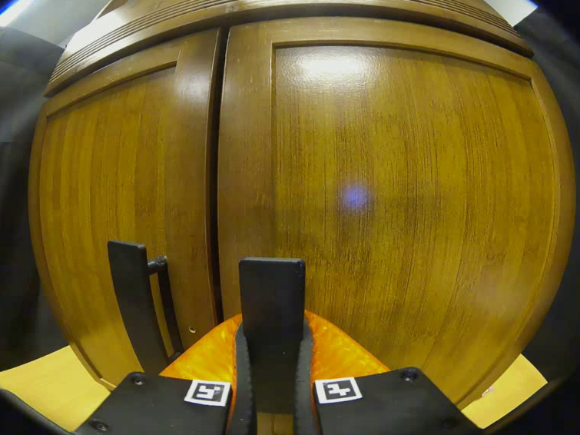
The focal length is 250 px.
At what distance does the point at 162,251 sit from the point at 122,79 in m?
0.16

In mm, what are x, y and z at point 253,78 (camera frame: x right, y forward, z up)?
(-19, 120, 91)

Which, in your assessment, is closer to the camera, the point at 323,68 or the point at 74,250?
the point at 323,68

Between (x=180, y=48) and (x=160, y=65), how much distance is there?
0.02 metres

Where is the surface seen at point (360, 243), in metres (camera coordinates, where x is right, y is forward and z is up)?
(0.038, 0.127, -0.016)

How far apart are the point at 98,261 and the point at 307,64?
0.734 ft

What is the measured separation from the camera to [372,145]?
12.0 cm

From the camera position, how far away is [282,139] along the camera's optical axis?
12.5cm

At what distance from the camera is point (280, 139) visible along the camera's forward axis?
125 millimetres

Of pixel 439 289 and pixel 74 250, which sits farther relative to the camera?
pixel 74 250

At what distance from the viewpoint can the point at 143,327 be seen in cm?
10.9

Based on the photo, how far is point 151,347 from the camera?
109 mm

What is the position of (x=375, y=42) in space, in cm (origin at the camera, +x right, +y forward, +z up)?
(5.6, 10.8, 12.0)

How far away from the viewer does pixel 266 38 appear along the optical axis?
0.378 ft

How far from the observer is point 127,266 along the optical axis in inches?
4.18

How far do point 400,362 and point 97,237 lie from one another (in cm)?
25.2

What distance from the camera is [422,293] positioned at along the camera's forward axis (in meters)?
0.13

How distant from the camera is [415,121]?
0.375ft

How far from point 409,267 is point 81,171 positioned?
0.25 m

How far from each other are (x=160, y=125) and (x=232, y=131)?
5.4 cm
